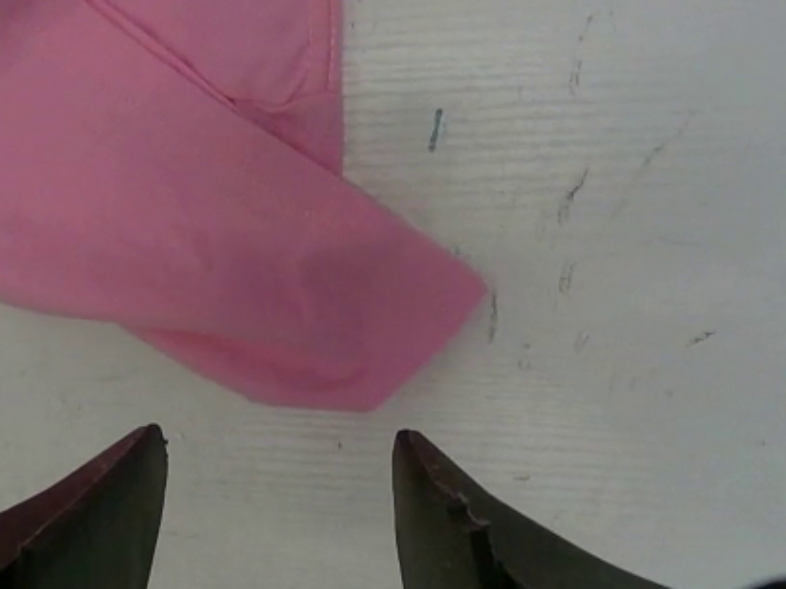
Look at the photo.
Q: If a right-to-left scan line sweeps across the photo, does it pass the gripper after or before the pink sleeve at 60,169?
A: before
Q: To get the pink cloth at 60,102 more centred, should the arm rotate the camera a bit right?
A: no
